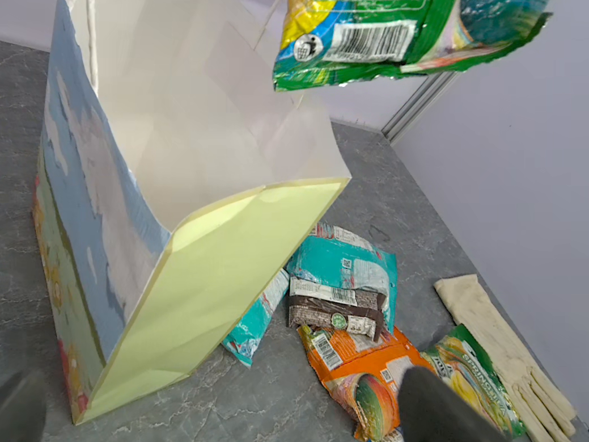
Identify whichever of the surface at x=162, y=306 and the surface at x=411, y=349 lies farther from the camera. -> The surface at x=411, y=349
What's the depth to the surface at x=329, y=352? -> 47.0 centimeters
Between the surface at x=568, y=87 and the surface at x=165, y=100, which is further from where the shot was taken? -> The surface at x=568, y=87
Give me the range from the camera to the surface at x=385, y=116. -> 103.4 centimeters
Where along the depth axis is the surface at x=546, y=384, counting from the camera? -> 71.1 centimeters
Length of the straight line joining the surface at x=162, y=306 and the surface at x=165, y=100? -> 23.2 centimeters
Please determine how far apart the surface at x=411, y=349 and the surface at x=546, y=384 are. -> 28.6 centimeters
